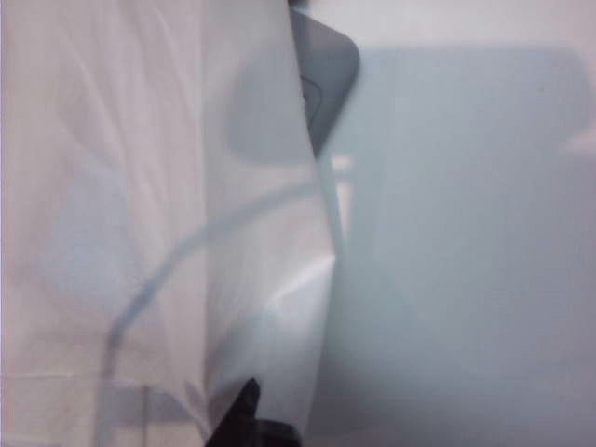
What's the depth to the ID card @ (328, 64)? (in inches)
4.8
What distance separates the tissue @ (140, 186) from the camera? (in inches)
5.0
What distance is point (396, 203) from the camera at? (in inches)
5.0
Checking: how far is point (435, 114) from my camera right now? (in inches)
4.9
Calculate the distance from the ID card @ (328, 64) to point (527, 150). (in inches)
2.5
